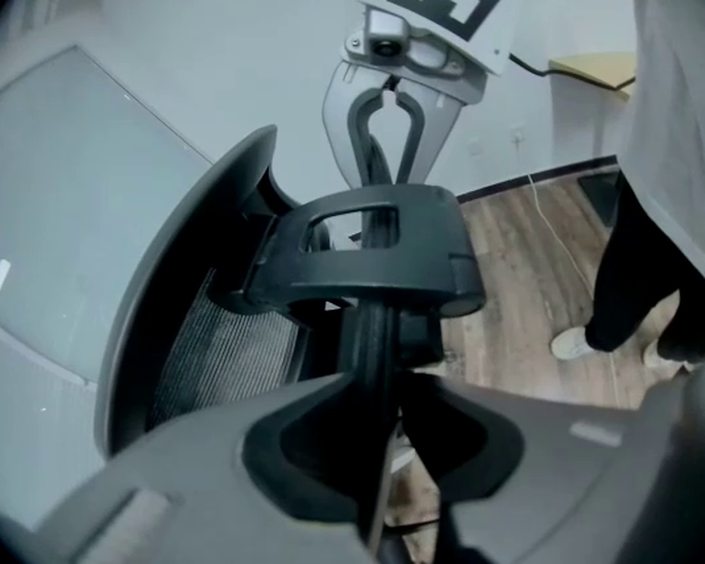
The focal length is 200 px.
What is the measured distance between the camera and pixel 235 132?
90.8cm

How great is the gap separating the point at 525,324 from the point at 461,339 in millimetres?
328

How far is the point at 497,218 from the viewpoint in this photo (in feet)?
3.49

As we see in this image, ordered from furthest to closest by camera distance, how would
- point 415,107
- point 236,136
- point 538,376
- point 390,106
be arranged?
point 236,136 > point 390,106 > point 538,376 > point 415,107

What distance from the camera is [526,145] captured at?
0.79 meters

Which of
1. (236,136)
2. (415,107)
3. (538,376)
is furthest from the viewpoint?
(236,136)

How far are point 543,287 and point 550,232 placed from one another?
0.36 meters

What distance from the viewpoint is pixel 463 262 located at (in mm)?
97

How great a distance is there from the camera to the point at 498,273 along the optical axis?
0.94 meters

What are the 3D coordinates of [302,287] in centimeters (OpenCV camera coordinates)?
(-2.8, 0.3, 11.0)

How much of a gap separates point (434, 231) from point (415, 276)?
0.03m

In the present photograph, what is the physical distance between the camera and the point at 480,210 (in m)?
1.16

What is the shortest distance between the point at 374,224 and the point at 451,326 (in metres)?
1.04

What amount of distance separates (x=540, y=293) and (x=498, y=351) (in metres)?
0.37

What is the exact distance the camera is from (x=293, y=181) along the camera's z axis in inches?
46.70

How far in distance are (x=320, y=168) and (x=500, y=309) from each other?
1290 mm

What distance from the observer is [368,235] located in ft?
0.39

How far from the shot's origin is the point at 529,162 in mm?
868

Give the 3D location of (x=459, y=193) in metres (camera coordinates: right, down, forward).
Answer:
(0.723, -0.612, 1.177)

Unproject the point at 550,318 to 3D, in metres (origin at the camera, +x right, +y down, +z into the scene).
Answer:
(0.937, 0.180, 0.686)

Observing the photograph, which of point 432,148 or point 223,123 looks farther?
point 223,123

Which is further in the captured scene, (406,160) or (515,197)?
(515,197)

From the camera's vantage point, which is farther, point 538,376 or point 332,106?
point 538,376
